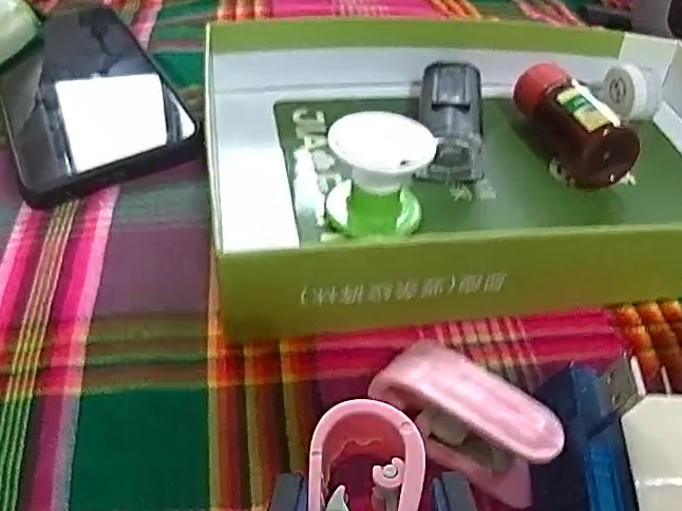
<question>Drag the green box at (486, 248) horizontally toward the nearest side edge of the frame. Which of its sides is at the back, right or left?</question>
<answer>left</answer>
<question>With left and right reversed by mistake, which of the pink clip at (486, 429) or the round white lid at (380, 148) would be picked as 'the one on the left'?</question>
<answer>the pink clip</answer>
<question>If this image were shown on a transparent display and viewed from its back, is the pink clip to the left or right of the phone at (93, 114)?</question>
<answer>left</answer>
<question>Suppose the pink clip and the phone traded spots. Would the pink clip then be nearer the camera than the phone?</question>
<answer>no</answer>
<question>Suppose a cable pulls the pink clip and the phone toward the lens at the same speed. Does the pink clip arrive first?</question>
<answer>yes</answer>
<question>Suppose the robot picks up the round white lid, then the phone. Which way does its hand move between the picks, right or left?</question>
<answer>left</answer>
